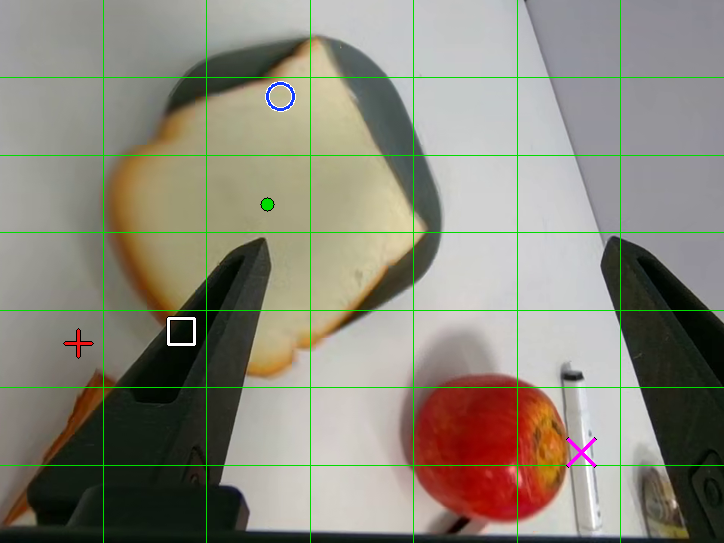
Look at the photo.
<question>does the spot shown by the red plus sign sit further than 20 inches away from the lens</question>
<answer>Nope.</answer>
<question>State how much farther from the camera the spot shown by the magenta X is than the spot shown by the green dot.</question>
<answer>Approximately 6.1 inches.</answer>
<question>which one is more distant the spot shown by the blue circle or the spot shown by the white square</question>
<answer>The spot shown by the blue circle.</answer>
